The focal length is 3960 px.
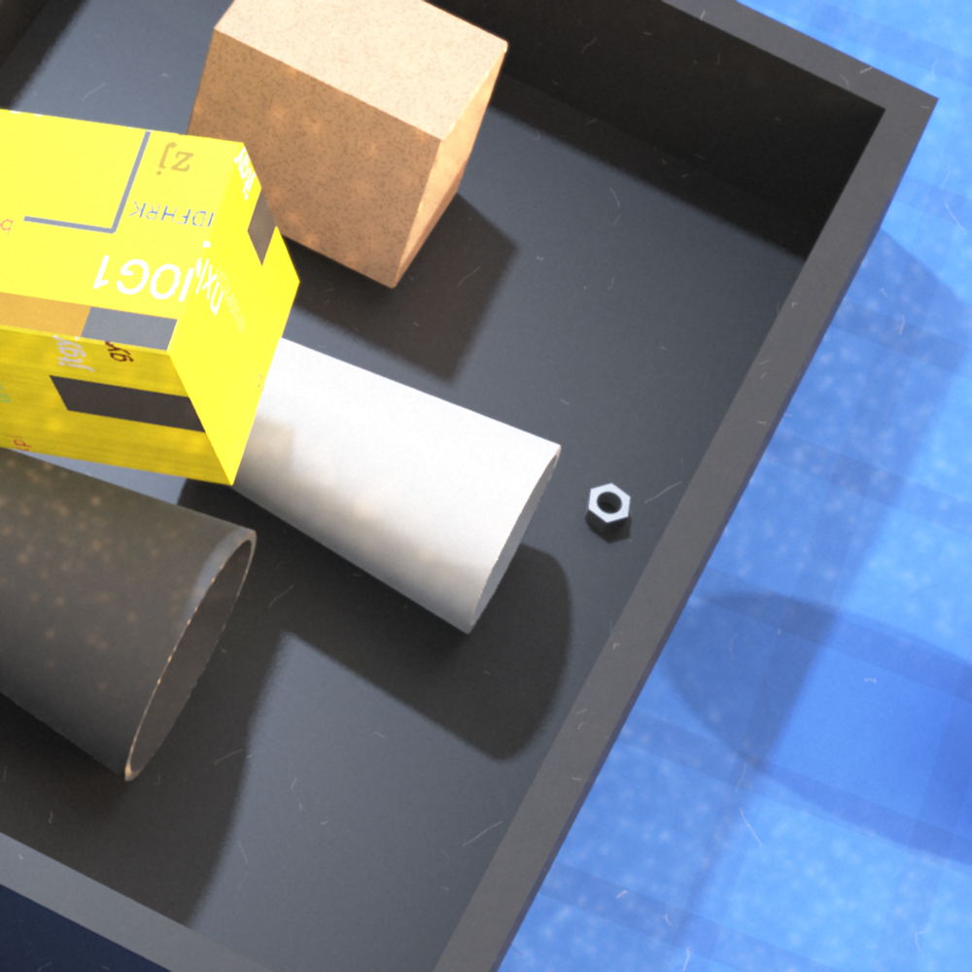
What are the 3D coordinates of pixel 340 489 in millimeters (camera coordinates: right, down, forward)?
(-44, 1, 1208)

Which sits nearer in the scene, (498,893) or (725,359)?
(498,893)

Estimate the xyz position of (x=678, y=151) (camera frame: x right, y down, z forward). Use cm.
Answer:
(6.6, -11.5, 135.5)

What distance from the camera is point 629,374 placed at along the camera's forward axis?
4.293 feet

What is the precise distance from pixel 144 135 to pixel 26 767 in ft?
0.66

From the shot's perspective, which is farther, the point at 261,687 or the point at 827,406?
the point at 827,406

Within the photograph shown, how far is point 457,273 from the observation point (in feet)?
4.32

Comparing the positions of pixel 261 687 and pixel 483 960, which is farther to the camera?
pixel 261 687

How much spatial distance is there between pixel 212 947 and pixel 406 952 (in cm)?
10.4

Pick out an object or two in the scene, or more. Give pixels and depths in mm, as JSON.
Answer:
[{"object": "box", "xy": [350, 118], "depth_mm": 1255}, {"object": "nut", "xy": [611, 498], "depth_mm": 1279}]

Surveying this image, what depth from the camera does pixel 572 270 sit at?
132.6 centimetres

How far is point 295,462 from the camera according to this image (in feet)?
3.97

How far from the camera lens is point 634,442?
4.249 ft

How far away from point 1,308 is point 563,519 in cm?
23.9

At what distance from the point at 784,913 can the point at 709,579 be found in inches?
4.65

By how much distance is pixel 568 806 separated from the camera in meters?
1.14

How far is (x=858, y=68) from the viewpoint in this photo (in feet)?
4.26

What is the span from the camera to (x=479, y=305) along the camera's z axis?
1.31 m
